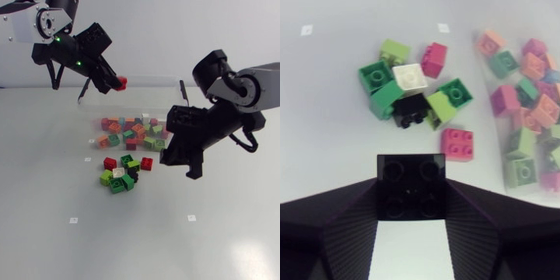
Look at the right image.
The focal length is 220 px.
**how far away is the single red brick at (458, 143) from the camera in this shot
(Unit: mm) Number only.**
231

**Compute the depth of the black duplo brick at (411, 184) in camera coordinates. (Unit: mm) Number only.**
96

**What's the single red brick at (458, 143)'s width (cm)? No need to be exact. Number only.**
4

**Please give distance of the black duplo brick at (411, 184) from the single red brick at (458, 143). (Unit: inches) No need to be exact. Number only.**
6

